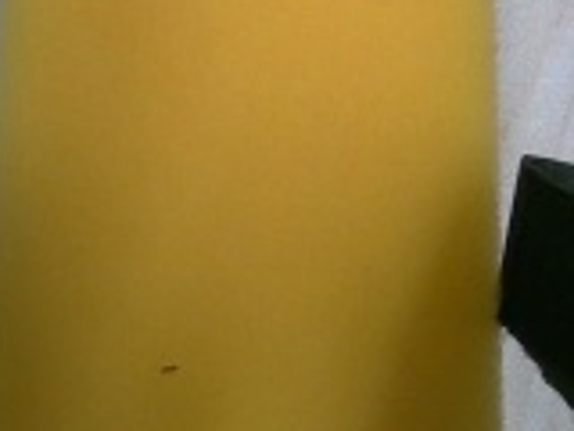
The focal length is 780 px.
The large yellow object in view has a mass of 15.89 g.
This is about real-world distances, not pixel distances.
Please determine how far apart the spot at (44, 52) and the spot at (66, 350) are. 0.04 meters.
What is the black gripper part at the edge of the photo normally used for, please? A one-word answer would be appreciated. Grasping
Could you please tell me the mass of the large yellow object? The large yellow object has a mass of 15.89 g.
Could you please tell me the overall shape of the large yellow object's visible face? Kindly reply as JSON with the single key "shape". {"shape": "rectangle"}
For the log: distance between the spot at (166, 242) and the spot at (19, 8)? 0.04 meters.
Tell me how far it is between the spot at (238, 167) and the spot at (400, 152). 0.02 meters.
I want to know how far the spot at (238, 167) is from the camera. 0.10 meters.
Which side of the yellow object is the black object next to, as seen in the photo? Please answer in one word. Right
